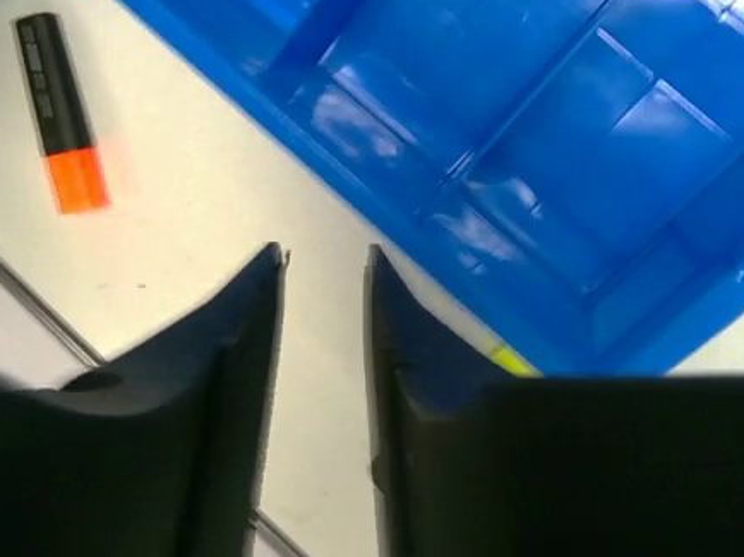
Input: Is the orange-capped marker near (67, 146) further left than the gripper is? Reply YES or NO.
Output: YES
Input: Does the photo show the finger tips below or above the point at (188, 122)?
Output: below
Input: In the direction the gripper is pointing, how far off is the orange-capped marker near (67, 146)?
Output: 15.3cm
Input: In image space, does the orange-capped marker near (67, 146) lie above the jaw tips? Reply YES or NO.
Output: YES
